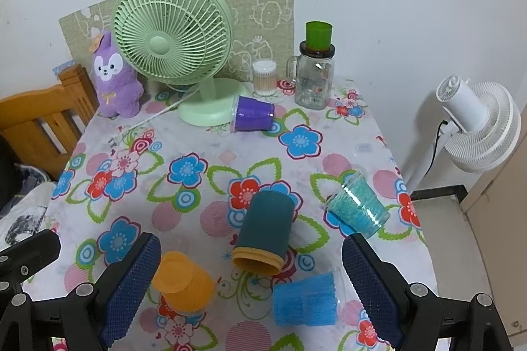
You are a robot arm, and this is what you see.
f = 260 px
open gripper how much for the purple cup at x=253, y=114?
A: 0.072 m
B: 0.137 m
A
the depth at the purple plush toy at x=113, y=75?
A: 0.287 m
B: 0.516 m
B
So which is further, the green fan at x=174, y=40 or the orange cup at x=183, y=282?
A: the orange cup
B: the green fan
B
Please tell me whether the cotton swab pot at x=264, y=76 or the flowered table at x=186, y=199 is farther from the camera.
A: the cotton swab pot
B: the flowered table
A
